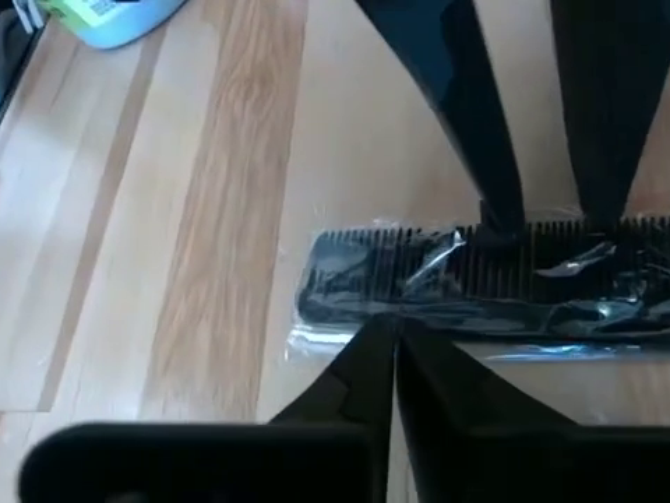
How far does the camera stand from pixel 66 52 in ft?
0.973

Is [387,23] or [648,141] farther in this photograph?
[648,141]

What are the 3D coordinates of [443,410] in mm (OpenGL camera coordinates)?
(16, -24, -67)

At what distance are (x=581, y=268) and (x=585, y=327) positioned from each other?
13 mm

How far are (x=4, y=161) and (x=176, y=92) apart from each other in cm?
13.8

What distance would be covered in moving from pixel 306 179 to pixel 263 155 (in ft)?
0.082

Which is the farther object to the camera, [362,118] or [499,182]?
[362,118]

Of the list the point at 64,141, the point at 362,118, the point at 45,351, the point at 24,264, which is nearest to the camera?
the point at 362,118

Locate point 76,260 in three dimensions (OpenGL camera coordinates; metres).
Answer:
(-0.110, -0.004, -0.195)

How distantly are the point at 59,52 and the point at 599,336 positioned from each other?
13.73 inches

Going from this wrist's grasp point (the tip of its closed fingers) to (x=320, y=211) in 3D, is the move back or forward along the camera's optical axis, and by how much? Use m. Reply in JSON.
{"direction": "forward", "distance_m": 0.033}

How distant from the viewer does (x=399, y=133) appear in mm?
139

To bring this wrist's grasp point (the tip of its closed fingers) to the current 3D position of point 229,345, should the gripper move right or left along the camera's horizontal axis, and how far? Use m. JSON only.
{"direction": "left", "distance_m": 0.046}

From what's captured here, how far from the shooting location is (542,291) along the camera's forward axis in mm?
99

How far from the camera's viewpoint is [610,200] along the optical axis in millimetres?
92

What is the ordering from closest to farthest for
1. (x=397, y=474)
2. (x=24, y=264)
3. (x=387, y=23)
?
1. (x=387, y=23)
2. (x=397, y=474)
3. (x=24, y=264)

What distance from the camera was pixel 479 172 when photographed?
0.303ft

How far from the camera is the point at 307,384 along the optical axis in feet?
0.393

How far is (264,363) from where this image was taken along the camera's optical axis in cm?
12.9

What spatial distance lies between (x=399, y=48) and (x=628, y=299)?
0.068m

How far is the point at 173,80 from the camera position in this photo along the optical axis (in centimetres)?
21.7

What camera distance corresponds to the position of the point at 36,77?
0.302m

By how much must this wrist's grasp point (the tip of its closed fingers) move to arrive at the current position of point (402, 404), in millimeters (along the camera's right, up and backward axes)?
(0, -13, 14)

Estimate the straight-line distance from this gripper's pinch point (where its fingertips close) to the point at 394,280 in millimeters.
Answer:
15

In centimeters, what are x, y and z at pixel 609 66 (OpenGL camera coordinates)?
(5.0, 3.3, -8.0)

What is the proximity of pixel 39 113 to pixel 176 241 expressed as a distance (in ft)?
0.586

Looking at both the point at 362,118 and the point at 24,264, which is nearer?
the point at 362,118
